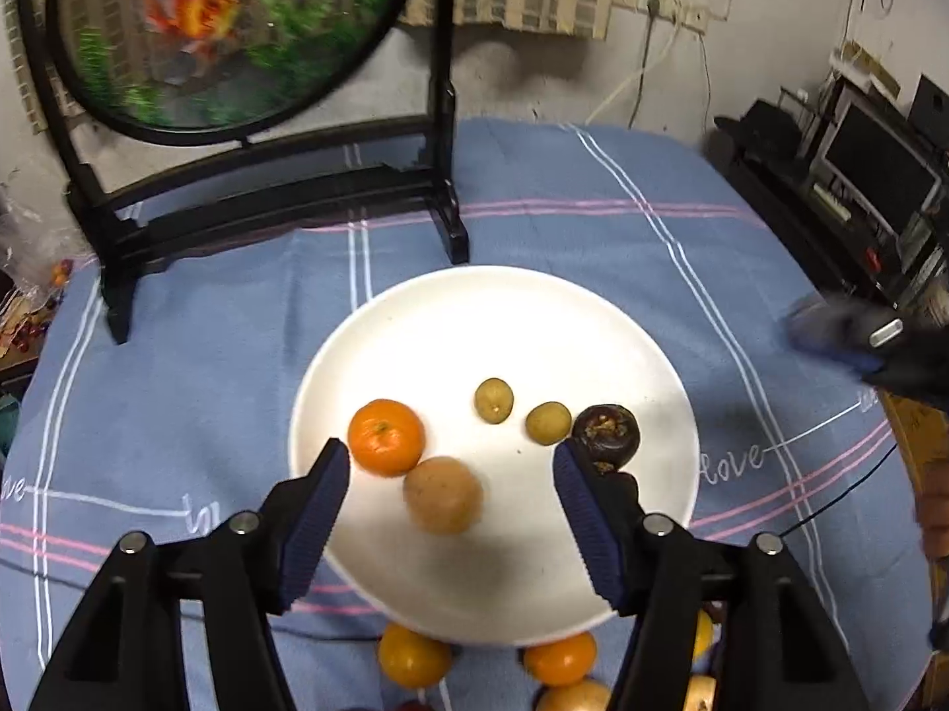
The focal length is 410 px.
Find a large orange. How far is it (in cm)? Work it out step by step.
Location: (385, 432)
Edges: (350, 422), (422, 453)
Apparent size = √((422 − 350)² + (453 − 422)²) = 78 px
True size ≈ 4.3 cm
Depth = focal length × true size ÷ apparent size = 410 × 4.3 ÷ 78 = 22.6 cm
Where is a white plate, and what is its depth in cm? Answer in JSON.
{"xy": [510, 580], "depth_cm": 19.9}
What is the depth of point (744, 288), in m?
0.338
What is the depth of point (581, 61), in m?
0.825
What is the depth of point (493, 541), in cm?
21.4
